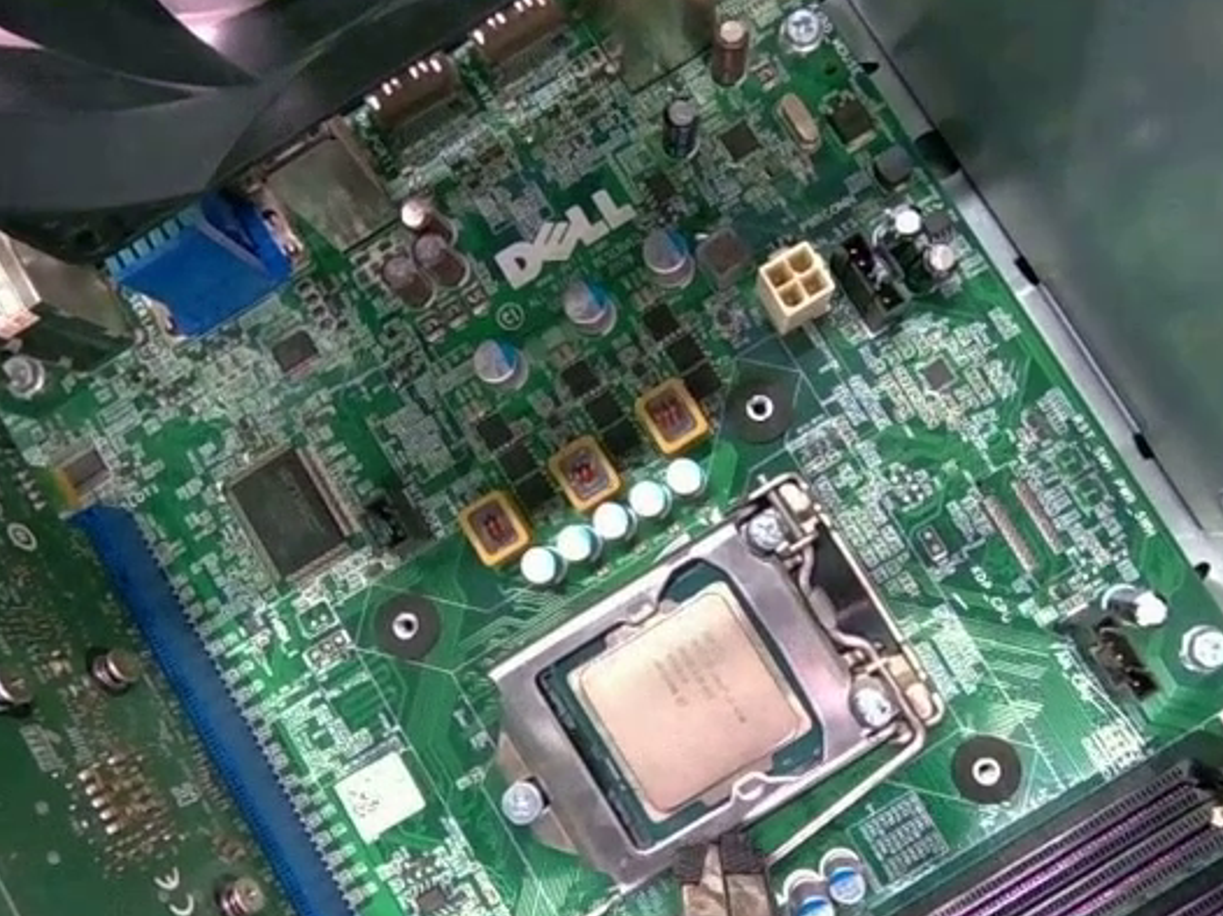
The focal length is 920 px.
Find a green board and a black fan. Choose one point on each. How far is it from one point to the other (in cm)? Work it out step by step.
Green board: at (945, 417), depth ≈ 16.3 cm
Black fan: at (96, 84), depth ≈ 10.6 cm
Offset across the image ≈ 12.0 cm
Depth offset = 16.3 − 10.6 = 5.7 cm
Straight-line distance = √(offset across the image² + depth offset²) = √(12.0² + 5.7²) = 13.3 cm
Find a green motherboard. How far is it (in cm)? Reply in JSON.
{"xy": [980, 507], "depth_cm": 16.2}
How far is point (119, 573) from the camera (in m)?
0.158
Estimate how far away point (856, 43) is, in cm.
17.6
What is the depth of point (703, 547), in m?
0.159
